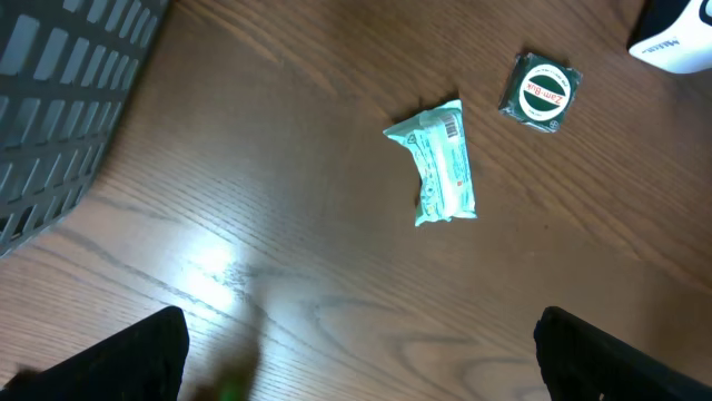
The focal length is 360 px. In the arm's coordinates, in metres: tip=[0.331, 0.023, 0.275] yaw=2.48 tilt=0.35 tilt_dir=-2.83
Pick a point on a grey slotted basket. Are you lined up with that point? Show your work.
Grey slotted basket: pixel (75, 42)
Going straight down, the gripper lands at: (302, 188)
Offset right in the picture ~ -0.131 m
Offset up in the picture ~ 0.101 m
Picture right, in the arm's axes = (cos(yaw), sin(yaw)) = (cos(2.48), sin(2.48)) = (-0.789, 0.614)
Picture up, in the arm's axes = (-sin(yaw), cos(yaw)) = (-0.614, -0.789)
Move = offset right * picture right + offset up * picture up = -0.131 * (-0.789, 0.614) + 0.101 * (-0.614, -0.789) = (0.041, -0.160) m
New position = tip + move = (0.331, 0.023) + (0.041, -0.160) = (0.372, -0.137) m
Distance to move = sqrt(0.041**2 + (-0.160)**2) = 0.165 m
Lined up (within 0.02 m)? 0.165 >= 0.02, so no
